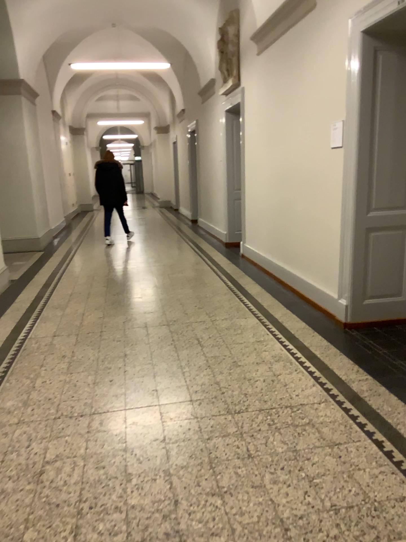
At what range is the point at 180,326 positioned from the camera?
4.02 metres

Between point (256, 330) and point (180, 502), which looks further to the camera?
point (256, 330)

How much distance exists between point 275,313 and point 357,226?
1.16 m

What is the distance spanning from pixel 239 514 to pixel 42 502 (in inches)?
33.3

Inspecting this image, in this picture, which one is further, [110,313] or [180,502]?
[110,313]

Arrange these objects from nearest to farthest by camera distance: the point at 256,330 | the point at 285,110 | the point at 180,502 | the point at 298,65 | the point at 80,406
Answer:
the point at 180,502 < the point at 80,406 < the point at 256,330 < the point at 298,65 < the point at 285,110

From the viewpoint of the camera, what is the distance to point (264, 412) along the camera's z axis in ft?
8.40

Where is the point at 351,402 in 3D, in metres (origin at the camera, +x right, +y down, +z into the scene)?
(0.87, 0.80, 2.62)

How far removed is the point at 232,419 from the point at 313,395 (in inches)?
21.8

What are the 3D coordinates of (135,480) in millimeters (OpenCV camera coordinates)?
(-303, 978, 2031)

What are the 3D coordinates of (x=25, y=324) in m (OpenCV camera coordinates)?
(-1.68, 0.56, 4.24)

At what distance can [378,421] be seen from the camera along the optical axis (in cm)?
241

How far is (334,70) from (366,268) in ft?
5.47

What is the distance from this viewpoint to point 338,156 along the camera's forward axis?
3.66 metres

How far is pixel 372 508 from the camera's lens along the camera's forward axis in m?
1.81

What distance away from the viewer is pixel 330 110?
380cm

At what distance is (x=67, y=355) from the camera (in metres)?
3.47

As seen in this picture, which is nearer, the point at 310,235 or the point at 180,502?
the point at 180,502

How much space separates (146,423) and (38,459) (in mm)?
579

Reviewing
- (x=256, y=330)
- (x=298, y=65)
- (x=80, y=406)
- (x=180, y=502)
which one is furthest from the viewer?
(x=298, y=65)

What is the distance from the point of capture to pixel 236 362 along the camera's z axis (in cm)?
324

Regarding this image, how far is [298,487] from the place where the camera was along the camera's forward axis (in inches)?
76.7

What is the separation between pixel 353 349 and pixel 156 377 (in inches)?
59.1
